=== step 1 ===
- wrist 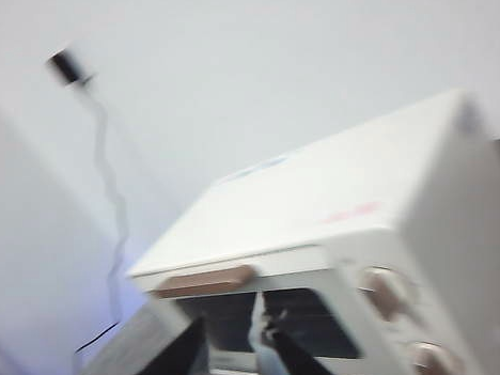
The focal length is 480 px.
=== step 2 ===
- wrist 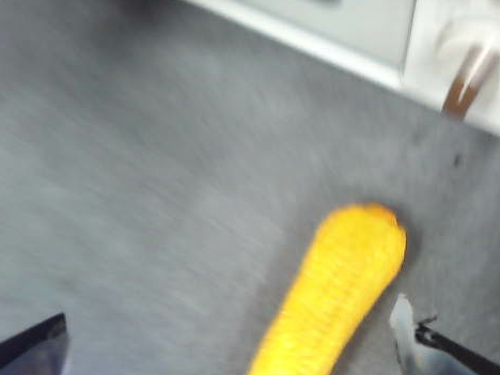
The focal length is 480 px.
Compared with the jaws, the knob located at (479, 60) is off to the right.
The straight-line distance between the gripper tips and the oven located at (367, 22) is 15.3 cm.
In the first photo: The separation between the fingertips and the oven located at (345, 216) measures 22.9 cm.
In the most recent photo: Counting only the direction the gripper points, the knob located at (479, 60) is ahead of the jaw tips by 7.0 cm.
